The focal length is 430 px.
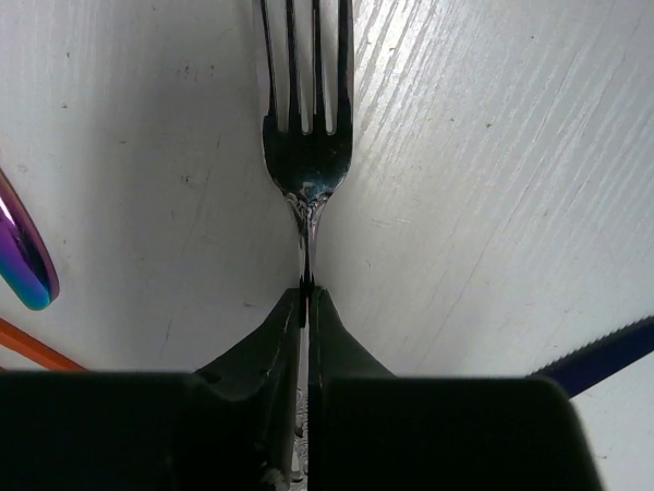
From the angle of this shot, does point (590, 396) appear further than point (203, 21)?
Yes

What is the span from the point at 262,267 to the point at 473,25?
9.4 cm

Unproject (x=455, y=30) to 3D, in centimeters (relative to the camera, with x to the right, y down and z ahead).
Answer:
(3.5, -5.8, 11.5)

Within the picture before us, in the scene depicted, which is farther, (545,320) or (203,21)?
(545,320)

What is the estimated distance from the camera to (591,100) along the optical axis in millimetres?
125

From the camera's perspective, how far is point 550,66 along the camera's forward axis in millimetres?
120

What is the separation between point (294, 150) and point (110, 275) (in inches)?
2.96

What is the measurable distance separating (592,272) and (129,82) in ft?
0.530

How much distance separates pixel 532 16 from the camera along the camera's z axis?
0.115m

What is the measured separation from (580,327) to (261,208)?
0.128m

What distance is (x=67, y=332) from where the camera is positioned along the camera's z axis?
0.488 feet

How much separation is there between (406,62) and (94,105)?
8.7cm

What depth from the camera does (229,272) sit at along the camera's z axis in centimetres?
14.2

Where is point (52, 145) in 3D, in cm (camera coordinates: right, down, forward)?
(-7.9, -2.9, 12.1)

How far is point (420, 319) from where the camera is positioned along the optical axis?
15.5 centimetres

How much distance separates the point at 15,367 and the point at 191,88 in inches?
4.78

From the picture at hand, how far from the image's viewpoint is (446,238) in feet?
0.465

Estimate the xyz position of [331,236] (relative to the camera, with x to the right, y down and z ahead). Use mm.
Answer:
(2, -3, 139)

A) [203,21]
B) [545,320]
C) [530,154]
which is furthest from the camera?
[545,320]

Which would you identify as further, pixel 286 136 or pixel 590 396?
pixel 590 396

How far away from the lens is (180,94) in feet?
0.386

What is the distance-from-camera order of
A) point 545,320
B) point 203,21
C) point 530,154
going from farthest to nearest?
point 545,320 > point 530,154 > point 203,21

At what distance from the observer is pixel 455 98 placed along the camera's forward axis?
0.123 meters
